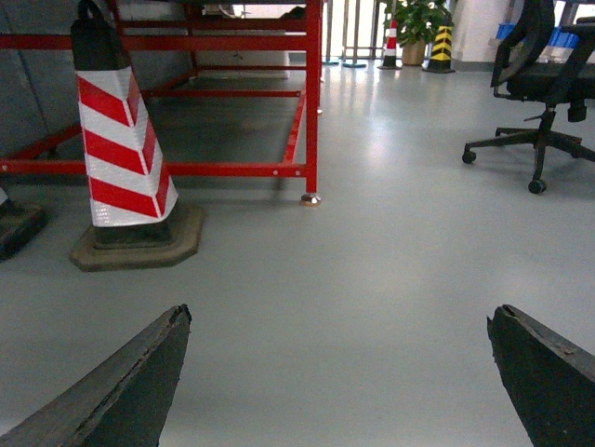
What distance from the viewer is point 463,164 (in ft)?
5.908

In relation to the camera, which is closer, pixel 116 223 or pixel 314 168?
pixel 116 223

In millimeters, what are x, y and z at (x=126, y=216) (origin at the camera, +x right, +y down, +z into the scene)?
(-512, -44, 1071)

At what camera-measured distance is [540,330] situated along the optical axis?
8.4 centimetres

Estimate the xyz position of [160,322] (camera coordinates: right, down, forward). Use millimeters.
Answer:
(-35, 22, 91)

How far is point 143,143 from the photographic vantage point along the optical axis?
1032 millimetres

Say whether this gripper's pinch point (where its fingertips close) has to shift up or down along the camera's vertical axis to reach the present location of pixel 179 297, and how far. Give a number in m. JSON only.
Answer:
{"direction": "down", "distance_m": 0.148}

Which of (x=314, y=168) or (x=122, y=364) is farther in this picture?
(x=314, y=168)

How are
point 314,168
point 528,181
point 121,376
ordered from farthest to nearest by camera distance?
point 528,181
point 314,168
point 121,376

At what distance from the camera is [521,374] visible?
0.086 meters

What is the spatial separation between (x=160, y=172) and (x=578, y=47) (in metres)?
1.508

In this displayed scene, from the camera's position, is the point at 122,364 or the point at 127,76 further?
the point at 127,76

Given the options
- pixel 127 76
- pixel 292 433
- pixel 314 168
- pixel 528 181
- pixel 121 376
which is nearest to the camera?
pixel 121 376

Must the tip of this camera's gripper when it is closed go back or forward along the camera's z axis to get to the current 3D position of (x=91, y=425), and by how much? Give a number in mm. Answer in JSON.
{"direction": "back", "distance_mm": 37}

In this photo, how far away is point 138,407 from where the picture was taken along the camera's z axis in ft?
0.255

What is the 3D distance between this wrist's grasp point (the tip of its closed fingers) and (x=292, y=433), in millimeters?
661

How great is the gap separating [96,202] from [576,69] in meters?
1.673

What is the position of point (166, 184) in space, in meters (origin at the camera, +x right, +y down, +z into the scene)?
(-0.430, -0.148, 1.165)

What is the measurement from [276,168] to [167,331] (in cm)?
129.1

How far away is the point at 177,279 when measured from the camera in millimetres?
1026

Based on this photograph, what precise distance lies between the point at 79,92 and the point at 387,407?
3.379 feet

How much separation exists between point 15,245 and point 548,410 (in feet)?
4.640

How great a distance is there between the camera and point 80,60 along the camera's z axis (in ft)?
2.971

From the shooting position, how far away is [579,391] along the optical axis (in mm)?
69

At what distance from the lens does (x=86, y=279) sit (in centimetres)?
102.6

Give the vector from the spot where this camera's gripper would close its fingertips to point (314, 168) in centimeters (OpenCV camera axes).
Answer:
(3.1, -25.5, 125.2)
